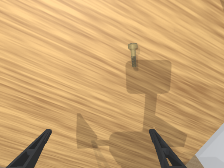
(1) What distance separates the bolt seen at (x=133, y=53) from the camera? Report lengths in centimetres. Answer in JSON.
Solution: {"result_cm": 17.0}
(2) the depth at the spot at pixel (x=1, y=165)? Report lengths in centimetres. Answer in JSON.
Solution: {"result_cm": 24.2}
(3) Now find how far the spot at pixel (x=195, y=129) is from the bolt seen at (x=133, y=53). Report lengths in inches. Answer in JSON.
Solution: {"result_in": 6.5}
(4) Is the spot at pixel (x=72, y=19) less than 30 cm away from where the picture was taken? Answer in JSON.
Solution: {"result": true}
